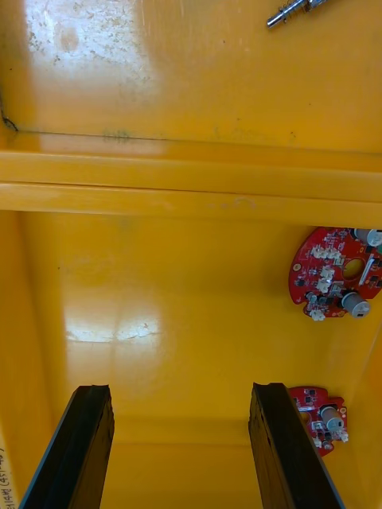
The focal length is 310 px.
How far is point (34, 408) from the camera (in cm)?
28.3
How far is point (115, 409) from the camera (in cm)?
31.8
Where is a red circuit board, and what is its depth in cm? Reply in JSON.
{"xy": [304, 274], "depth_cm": 23.8}
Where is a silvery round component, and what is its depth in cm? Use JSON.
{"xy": [353, 303], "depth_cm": 24.2}
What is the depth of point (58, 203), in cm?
16.3
